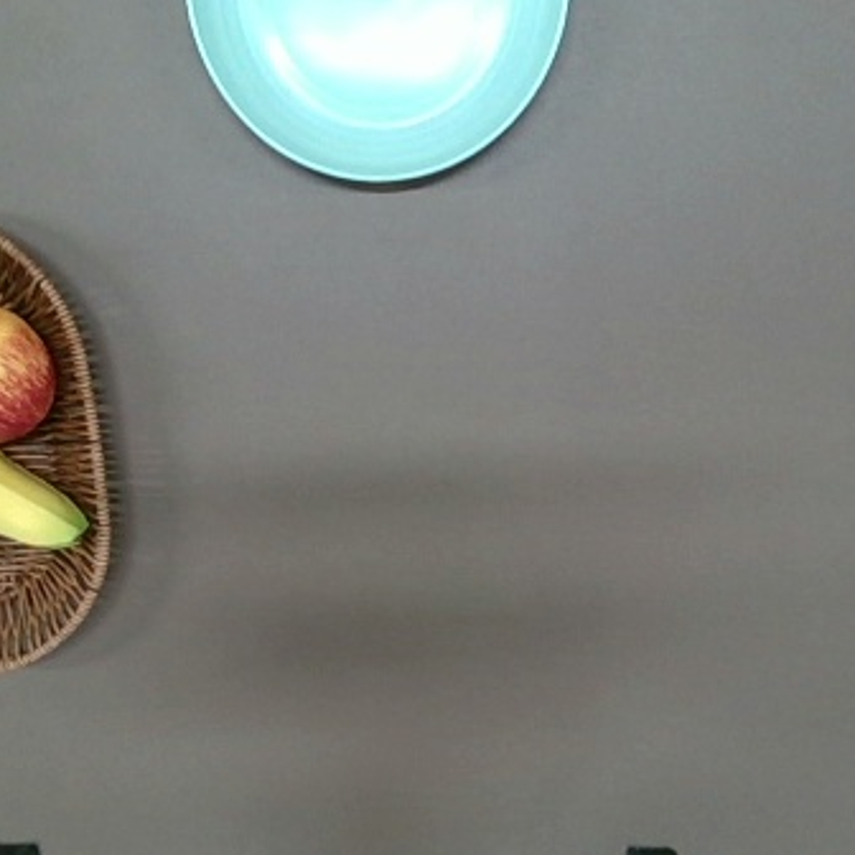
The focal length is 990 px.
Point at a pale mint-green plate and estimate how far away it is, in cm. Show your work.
Location: (377, 13)
Edges: (192, 27), (563, 27)
Size in pixels = 563 − 192 = 371 px
Physical size ≈ 19.2 cm
Distance = focal length × physical size / size in pixels = 990 × 19.2 / 371 = 51.2 cm
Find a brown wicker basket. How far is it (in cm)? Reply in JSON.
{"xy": [16, 604], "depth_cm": 60.5}
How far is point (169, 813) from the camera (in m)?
0.66
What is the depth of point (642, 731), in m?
0.63
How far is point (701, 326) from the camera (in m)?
0.56
